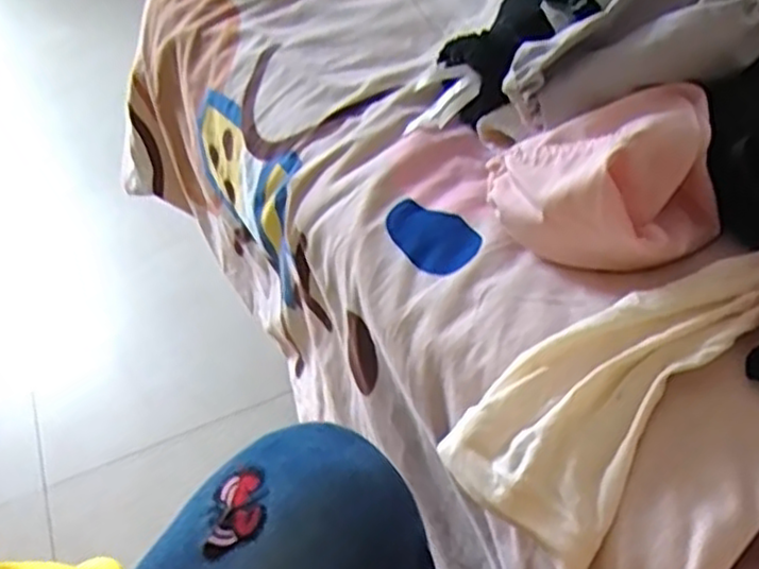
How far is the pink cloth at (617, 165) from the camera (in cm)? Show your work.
Endpoints: (487, 182), (712, 182)
Physical size ~ 11.0 cm
Apparent size = 712 - 487 = 225 px
Focal length ~ 760 px
Distance = focal length * physical size / apparent size = 760 * 11.0 / 225 = 37.2 cm
